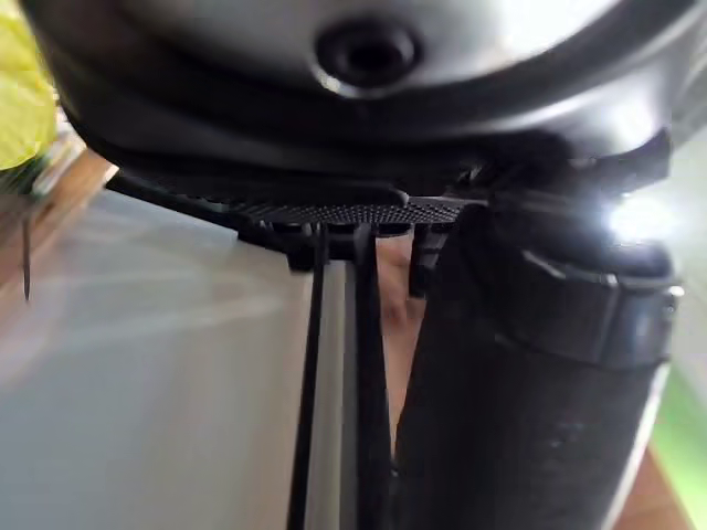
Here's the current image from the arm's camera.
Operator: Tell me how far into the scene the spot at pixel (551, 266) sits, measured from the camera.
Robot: ~4.7 cm
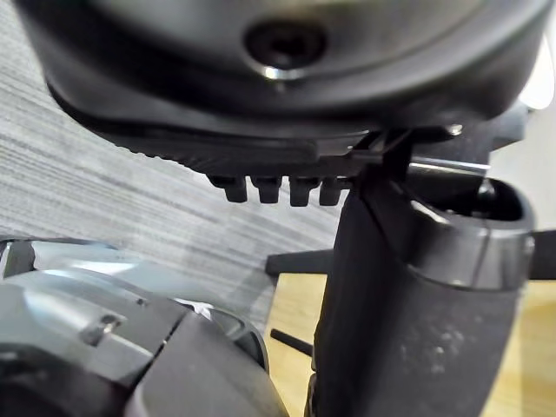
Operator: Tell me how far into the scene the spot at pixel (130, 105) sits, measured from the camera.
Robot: ~4.8 cm
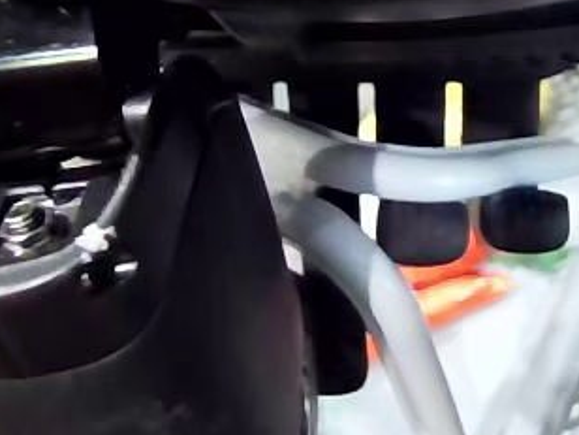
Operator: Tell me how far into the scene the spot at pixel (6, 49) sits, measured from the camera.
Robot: ~5.2 cm
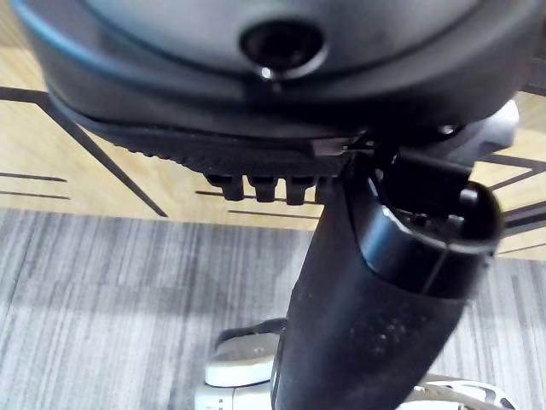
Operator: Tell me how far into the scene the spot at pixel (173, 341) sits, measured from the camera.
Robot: ~62.0 cm
